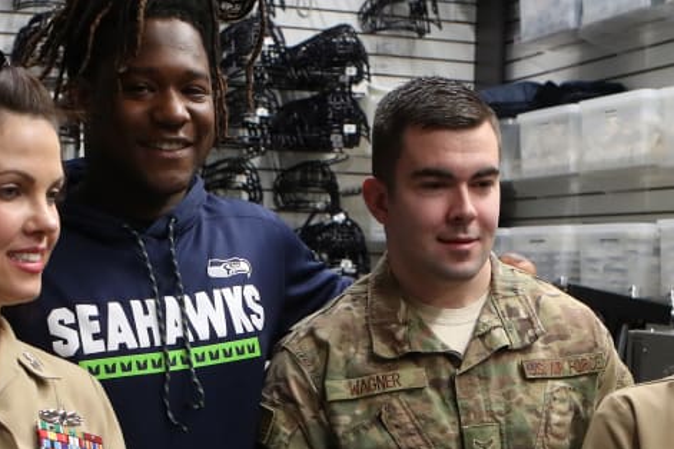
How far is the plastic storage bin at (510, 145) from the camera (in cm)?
571.1
